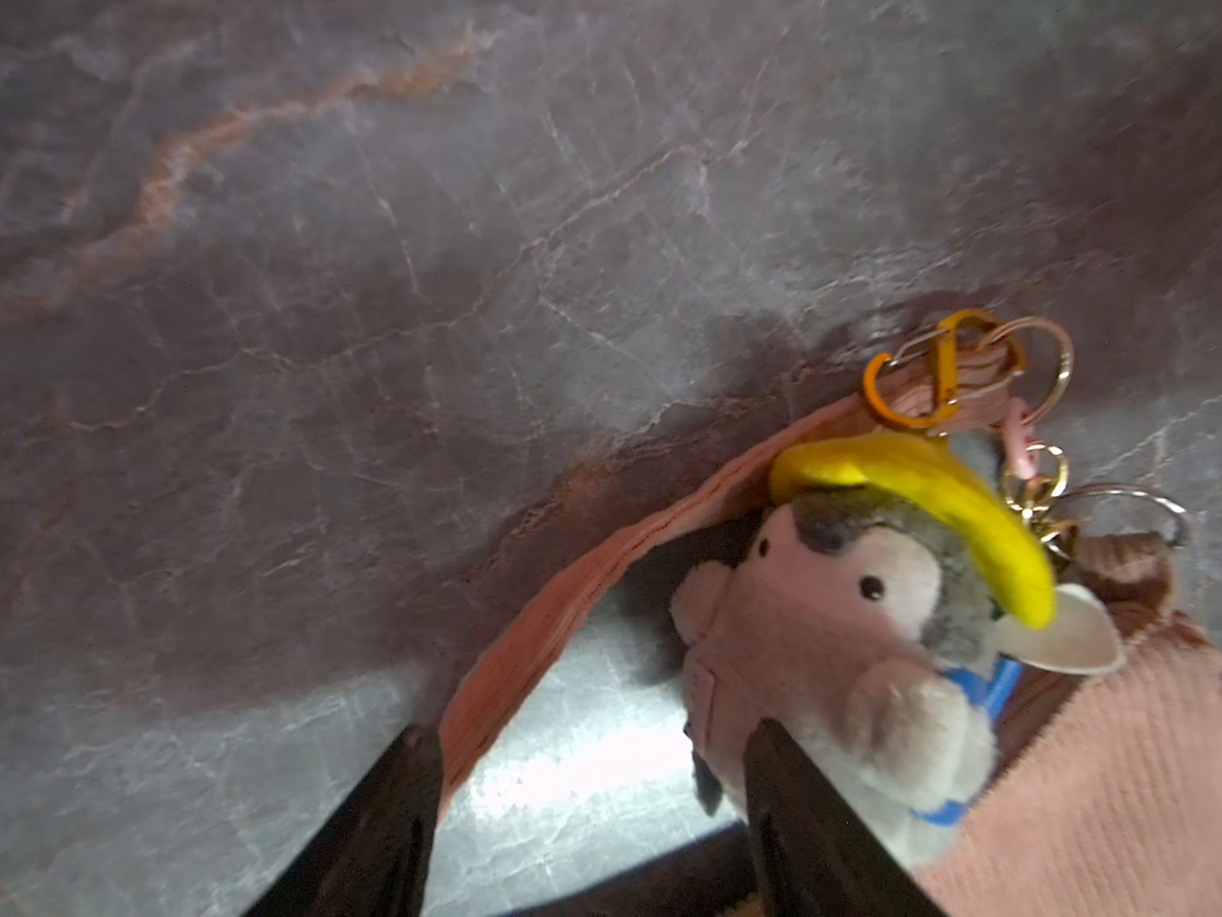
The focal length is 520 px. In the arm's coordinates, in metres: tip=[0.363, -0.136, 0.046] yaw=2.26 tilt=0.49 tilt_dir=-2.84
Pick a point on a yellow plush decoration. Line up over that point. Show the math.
Yellow plush decoration: pixel (904, 463)
Going straight down, the gripper lands at: (561, 661)
Error right in the image ~ 0.063 m
Error up in the image ~ 0.049 m
Image right, in the arm's axes = (cos(yaw), sin(yaw)) = (cos(2.26), sin(2.26)) = (-0.636, 0.772)
Image up, in the arm's axes = (-sin(yaw), cos(yaw)) = (-0.772, -0.636)
Move = error right * image right + error up * image up = 0.063 * (-0.636, 0.772) + 0.049 * (-0.772, -0.636) = (-0.078, 0.017) m
Goal = tip + move = (0.363, -0.136) + (-0.078, 0.017) = (0.285, -0.119) m
Length of the move = sqrt((-0.078)**2 + 0.017**2) = 0.080 m
Lined up before moving (within 0.02 m)? 0.080 >= 0.02, so no
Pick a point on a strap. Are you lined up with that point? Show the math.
Strap: pixel (589, 578)
Going straight down, the gripper lands at: (561, 661)
Error right in the image ~ 0.005 m
Error up in the image ~ 0.023 m
Image right, in the arm's axes = (cos(yaw), sin(yaw)) = (cos(2.26), sin(2.26)) = (-0.636, 0.772)
Image up, in the arm's axes = (-sin(yaw), cos(yaw)) = (-0.772, -0.636)
Move = error right * image right + error up * image up = 0.005 * (-0.636, 0.772) + 0.023 * (-0.772, -0.636) = (-0.021, -0.011) m
Goal = tip + move = (0.363, -0.136) + (-0.021, -0.011) = (0.342, -0.147) m
Length of the move = sqrt((-0.021)**2 + (-0.011)**2) = 0.024 m
Lined up (within 0.02 m)? 0.024 >= 0.02, so no
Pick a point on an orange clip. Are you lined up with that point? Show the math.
Orange clip: pixel (975, 316)
Going straight down, the gripper lands at: (561, 661)
Error right in the image ~ 0.124 m
Error up in the image ~ 0.088 m
Image right, in the arm's axes = (cos(yaw), sin(yaw)) = (cos(2.26), sin(2.26)) = (-0.636, 0.772)
Image up, in the arm's axes = (-sin(yaw), cos(yaw)) = (-0.772, -0.636)
Move = error right * image right + error up * image up = 0.124 * (-0.636, 0.772) + 0.088 * (-0.772, -0.636) = (-0.147, 0.040) m
Goal = tip + move = (0.363, -0.136) + (-0.147, 0.040) = (0.216, -0.096) m
Length of the move = sqrt((-0.147)**2 + 0.040**2) = 0.152 m
Lined up (within 0.02 m)? 0.152 >= 0.02, so no
